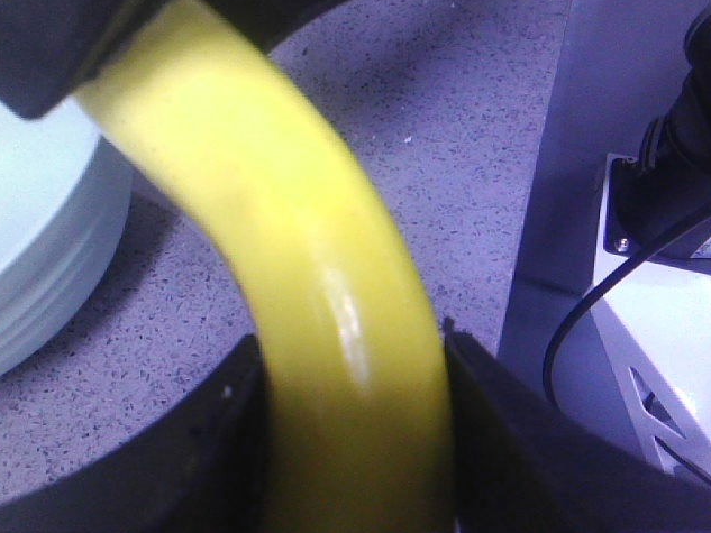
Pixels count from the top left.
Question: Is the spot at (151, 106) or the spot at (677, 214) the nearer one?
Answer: spot at (151, 106)

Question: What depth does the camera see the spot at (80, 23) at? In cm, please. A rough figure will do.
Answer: 9

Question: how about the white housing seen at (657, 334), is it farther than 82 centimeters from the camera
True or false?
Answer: false

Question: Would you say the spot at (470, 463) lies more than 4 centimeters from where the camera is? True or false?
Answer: true

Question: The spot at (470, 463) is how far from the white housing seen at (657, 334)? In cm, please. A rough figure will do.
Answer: 32

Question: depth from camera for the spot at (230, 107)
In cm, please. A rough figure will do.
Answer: 9

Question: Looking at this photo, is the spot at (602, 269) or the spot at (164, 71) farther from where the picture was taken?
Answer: spot at (602, 269)

